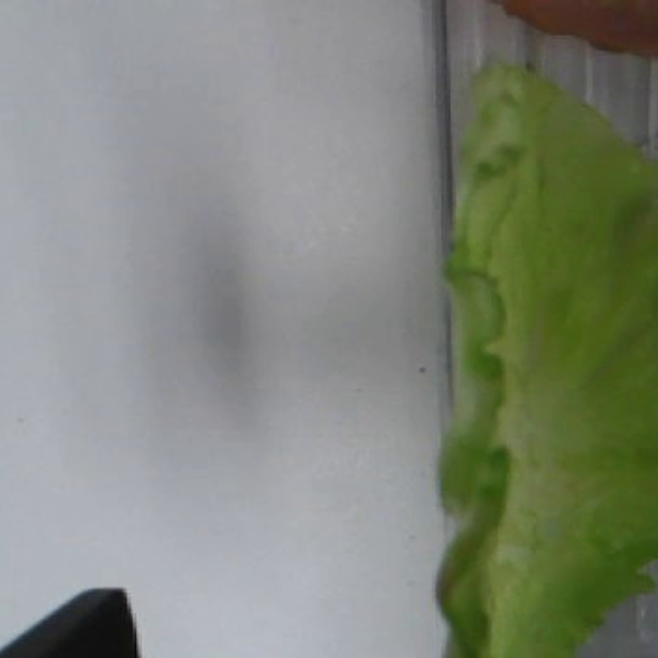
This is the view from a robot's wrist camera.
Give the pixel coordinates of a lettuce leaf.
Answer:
<587, 488>
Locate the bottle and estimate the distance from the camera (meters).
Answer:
I can't tell, because I don't see any bottle.
